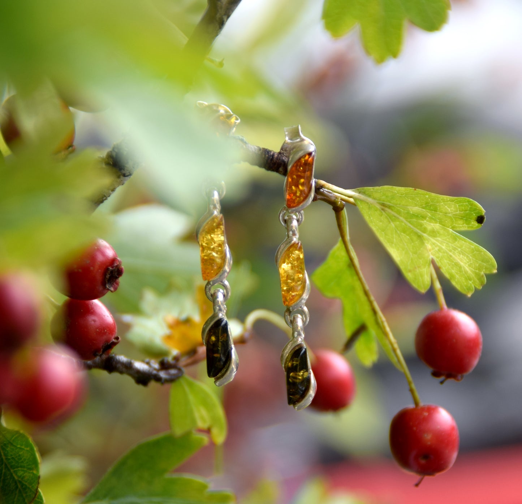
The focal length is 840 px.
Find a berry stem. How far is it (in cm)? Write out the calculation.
Location: (374, 305)
Endpoints: (335, 213), (419, 405)
Apparent size = √((419 - 335)² + (405 - 213)²) = 210 px
Real size ≈ 3.5 cm
Distance from the camera = focal length · real size / apparent size = 840 · 3.5 / 210 = 14.0 cm
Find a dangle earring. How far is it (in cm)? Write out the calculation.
Location: (296, 265)
Endpoints: (296, 127), (296, 407)
Apparent size = 407 - 127 = 280 px
Real size ≈ 4.2 cm
Distance from the camera = focal length · real size / apparent size = 840 · 4.2 / 280 = 12.6 cm
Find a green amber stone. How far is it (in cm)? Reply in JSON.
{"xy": [297, 375], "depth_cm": 12.5}
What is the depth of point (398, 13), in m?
0.139
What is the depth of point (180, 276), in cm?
17.6
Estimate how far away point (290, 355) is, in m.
0.125
